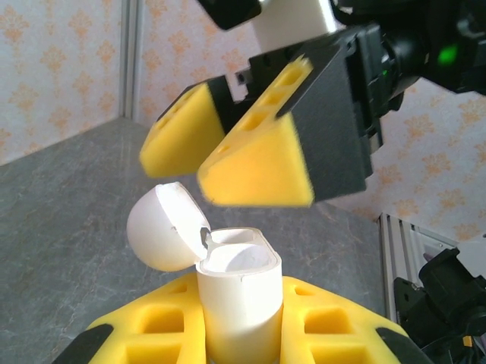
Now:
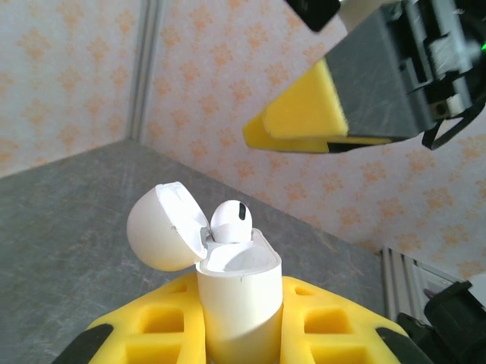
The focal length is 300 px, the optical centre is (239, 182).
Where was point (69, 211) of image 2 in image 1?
[69, 198]
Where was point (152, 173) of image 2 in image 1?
hidden
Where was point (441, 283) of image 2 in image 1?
[437, 246]
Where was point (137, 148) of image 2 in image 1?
[131, 126]
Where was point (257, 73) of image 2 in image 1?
[249, 42]
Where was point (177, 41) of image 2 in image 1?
[163, 10]
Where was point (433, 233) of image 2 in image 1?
[431, 198]
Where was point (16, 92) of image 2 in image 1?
[0, 78]
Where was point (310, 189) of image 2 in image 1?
hidden
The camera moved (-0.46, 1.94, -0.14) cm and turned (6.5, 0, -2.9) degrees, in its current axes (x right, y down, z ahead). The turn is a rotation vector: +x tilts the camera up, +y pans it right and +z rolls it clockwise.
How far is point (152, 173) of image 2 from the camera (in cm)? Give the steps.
Match in image 1: hidden, so can't triangulate
Depth ≈ 69.5 cm
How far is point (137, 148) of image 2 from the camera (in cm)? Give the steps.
Match in image 1: (131, 126)
Lens distortion: small
Corrected for the turn = (131, 126) rotated by (-6.5, 0, 2.9) degrees = (135, 155)
Disparity in y = 155 - 148 = 7 px, too small to triangulate
Depth ≈ 77.9 cm
